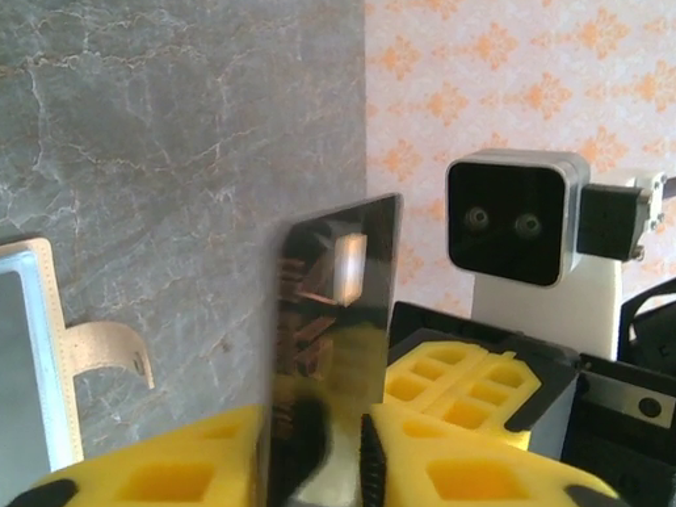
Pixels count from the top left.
Q1. Let me know the depth of the spot at [432, 468]. Answer in inches. Answer in JSON.
A1. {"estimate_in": 3}

Q2. Let me know the depth of the spot at [500, 30]. Answer in inches. Answer in JSON.
A2. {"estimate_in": 26}

Q3. Let me know the depth of the spot at [404, 243]. Answer in inches. Answer in JSON.
A3. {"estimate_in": 28}

